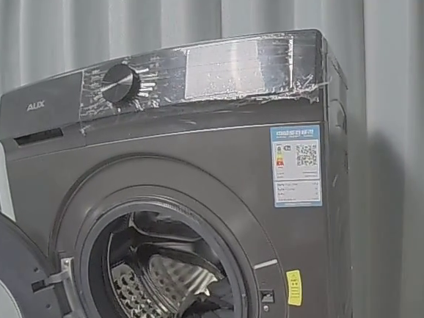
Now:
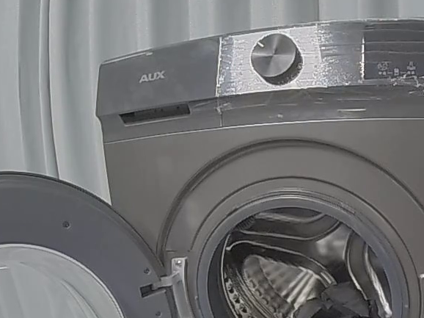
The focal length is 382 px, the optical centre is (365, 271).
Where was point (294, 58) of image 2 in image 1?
[132, 84]
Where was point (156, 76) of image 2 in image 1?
[38, 105]
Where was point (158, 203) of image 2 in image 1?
[47, 211]
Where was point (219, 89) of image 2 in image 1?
[81, 114]
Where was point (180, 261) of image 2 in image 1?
[67, 260]
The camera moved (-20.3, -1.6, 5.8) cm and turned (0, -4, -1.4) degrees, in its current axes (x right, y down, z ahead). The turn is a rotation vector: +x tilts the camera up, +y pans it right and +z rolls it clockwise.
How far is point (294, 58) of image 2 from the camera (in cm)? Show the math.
Match in image 1: (132, 84)
Lens distortion: too large to triangulate
Estimated depth ≈ 41.5 cm
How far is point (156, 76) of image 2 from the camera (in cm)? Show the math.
Match in image 1: (38, 105)
Lens distortion: too large to triangulate
Estimated depth ≈ 45.0 cm
